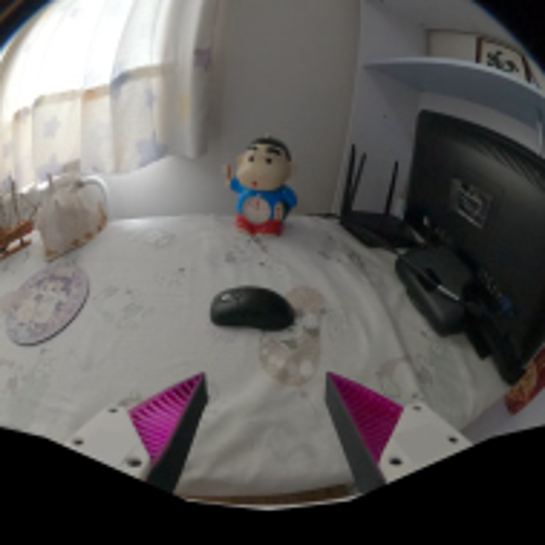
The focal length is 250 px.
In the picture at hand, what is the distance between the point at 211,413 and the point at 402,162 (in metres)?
0.986

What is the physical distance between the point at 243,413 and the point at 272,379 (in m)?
0.060

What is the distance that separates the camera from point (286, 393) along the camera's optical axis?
28.0 cm

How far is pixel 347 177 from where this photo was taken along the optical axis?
0.601 m

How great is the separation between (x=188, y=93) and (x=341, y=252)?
23.89 inches

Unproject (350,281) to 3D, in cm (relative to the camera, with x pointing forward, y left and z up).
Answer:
(48.0, -15.3, -1.6)

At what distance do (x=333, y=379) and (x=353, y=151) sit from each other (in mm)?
572

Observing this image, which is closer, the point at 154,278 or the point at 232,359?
the point at 232,359

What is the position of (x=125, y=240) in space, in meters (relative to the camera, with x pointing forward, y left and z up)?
(0.512, 0.340, 0.077)

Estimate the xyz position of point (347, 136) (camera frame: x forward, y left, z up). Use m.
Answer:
(0.756, -0.260, 0.471)

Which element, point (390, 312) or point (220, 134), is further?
point (220, 134)

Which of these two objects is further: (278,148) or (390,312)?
(278,148)

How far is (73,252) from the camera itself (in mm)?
449

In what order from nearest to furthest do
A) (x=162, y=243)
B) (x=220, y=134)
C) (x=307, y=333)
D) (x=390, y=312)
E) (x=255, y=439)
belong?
(x=255, y=439), (x=307, y=333), (x=390, y=312), (x=162, y=243), (x=220, y=134)

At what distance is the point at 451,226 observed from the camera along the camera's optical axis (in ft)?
1.331

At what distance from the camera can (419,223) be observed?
1.783 feet

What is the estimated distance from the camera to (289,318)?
1.219 feet

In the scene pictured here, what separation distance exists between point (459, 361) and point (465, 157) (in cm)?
37.2

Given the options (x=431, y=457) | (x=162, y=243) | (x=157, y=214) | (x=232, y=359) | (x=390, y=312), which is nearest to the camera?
(x=431, y=457)

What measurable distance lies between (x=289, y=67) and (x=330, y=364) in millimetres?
841

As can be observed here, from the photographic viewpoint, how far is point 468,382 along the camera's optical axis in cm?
29.6

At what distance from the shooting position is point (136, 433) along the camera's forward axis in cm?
7.5

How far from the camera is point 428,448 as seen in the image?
6.1 cm
